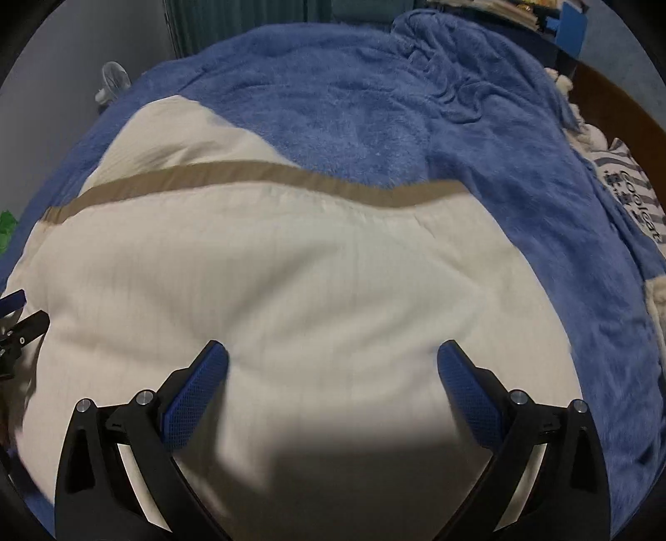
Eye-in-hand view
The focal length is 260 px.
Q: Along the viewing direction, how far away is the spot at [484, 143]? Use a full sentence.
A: The spot at [484, 143] sits 0.33 meters from the camera.
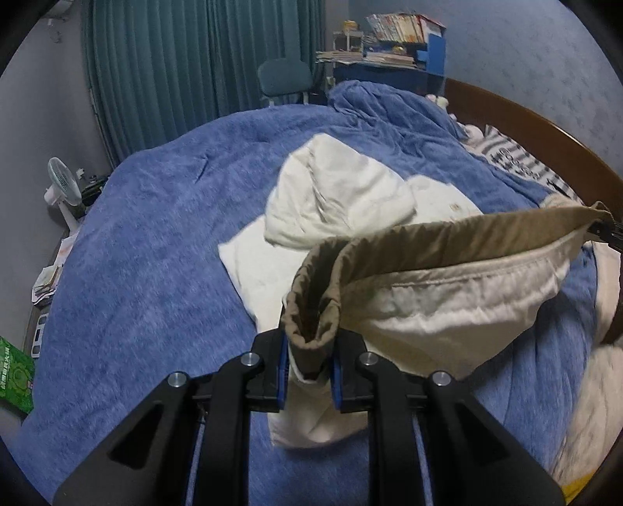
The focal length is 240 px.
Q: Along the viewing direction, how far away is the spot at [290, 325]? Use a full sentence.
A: The spot at [290, 325] sits 0.09 meters from the camera.
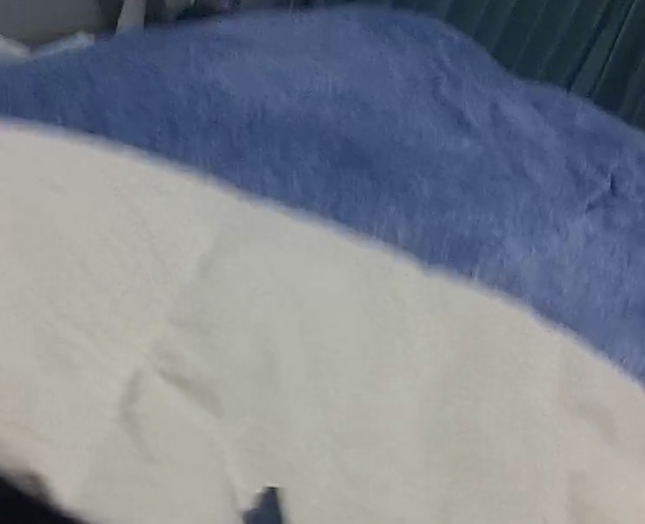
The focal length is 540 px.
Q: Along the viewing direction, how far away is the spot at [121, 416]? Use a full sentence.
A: The spot at [121, 416] sits 0.11 meters from the camera.
